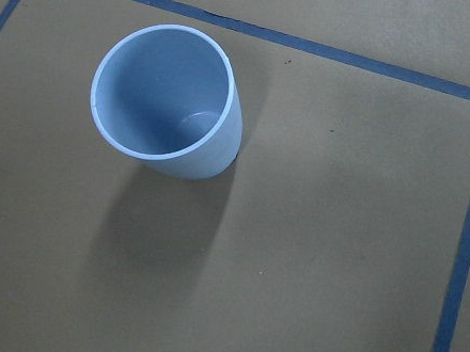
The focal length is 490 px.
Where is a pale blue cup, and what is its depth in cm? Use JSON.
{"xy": [165, 102], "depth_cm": 34.4}
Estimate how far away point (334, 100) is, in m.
0.37
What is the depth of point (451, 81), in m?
0.37
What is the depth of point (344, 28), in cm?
38.8
